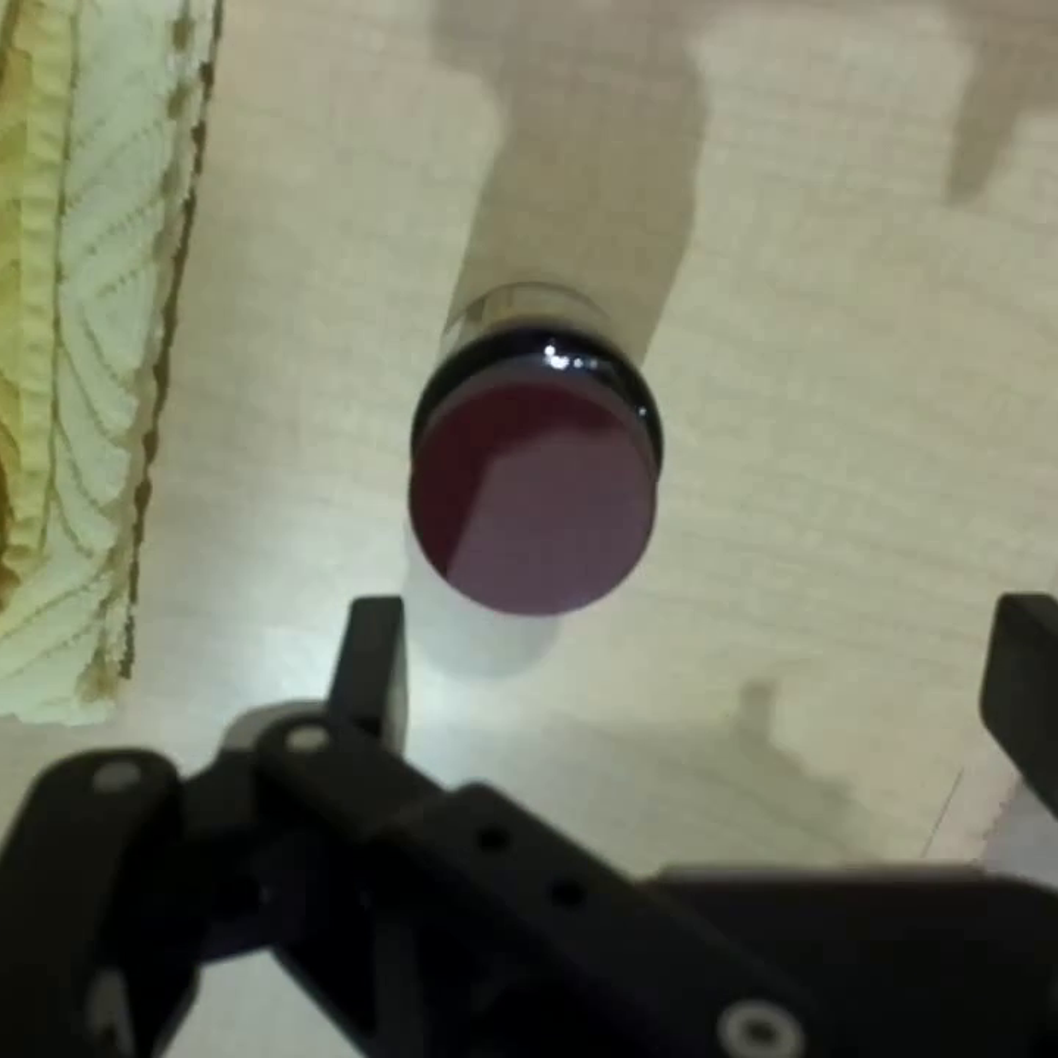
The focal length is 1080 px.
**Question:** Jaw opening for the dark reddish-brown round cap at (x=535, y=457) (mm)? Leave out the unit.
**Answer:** 38

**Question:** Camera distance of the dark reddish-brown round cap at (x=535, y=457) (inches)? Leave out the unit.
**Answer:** 6.5

